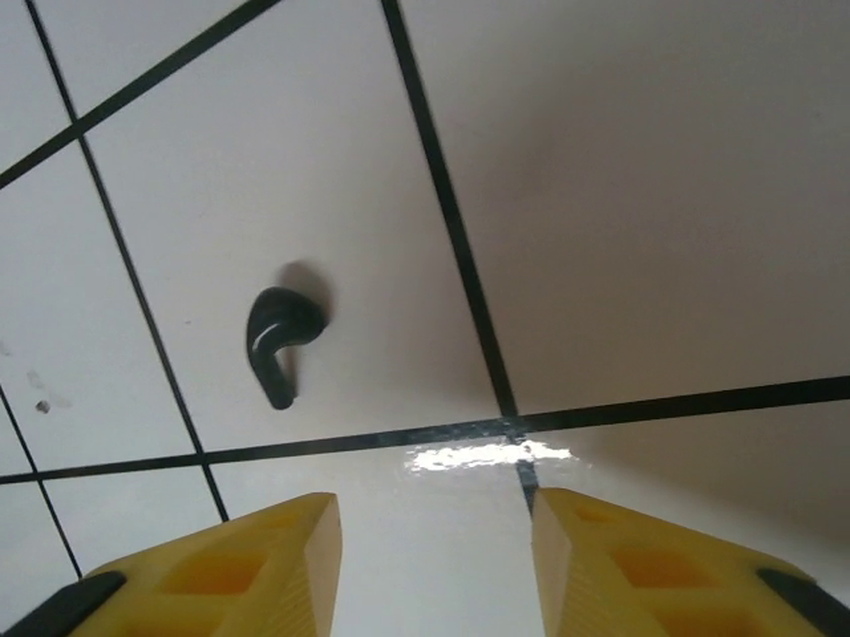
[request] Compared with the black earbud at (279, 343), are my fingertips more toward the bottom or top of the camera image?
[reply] bottom
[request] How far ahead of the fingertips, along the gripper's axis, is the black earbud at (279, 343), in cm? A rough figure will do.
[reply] 4
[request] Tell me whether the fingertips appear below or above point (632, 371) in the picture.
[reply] below
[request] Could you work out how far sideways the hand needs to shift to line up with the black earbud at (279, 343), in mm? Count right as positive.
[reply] -35
